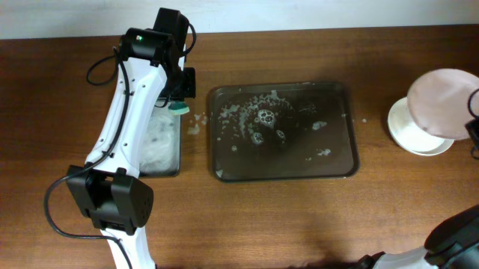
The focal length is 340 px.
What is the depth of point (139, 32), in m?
0.54
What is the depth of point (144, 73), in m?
0.51
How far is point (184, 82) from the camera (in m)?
0.71
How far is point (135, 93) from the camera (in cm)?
50.2
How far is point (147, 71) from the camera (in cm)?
51.3
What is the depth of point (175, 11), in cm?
60.6
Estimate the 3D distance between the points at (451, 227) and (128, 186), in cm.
44.7
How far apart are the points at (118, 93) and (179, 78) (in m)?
0.18
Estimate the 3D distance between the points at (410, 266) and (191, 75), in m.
0.53
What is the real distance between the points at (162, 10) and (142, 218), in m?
0.36
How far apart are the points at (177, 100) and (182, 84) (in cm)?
4.2
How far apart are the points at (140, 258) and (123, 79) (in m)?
0.32
